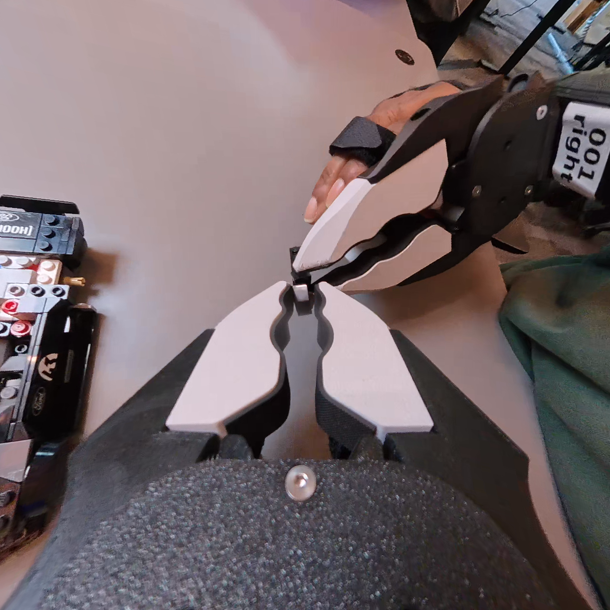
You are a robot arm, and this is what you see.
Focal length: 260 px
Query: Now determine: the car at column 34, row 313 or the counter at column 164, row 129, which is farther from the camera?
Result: The counter sits farther back.
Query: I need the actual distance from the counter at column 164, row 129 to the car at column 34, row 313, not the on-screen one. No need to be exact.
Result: 18 centimeters or so.
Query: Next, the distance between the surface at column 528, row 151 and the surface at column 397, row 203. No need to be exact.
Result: Just about 8 centimeters.
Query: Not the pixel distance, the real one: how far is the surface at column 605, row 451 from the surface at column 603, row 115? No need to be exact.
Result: 21 centimeters or so.
